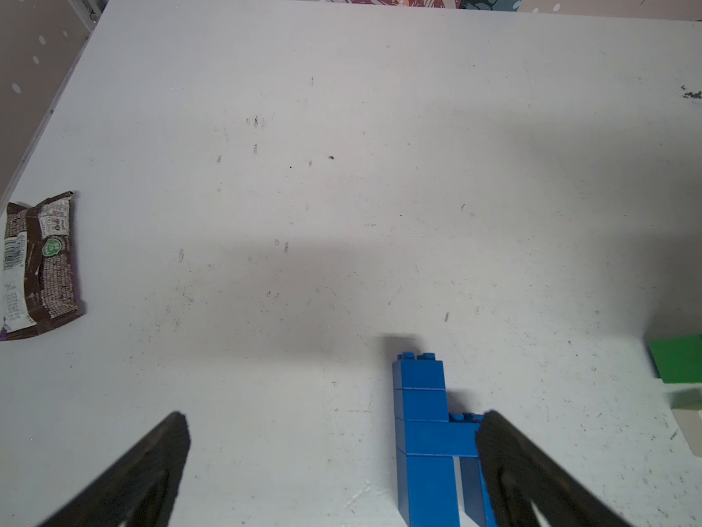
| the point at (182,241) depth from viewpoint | 0.27 m |
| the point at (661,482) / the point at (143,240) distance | 0.47 m |
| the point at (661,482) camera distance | 0.24 m |
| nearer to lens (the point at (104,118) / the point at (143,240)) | the point at (143,240) |
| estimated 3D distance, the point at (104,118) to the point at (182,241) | 0.19 m |
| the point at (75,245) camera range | 0.26 m |
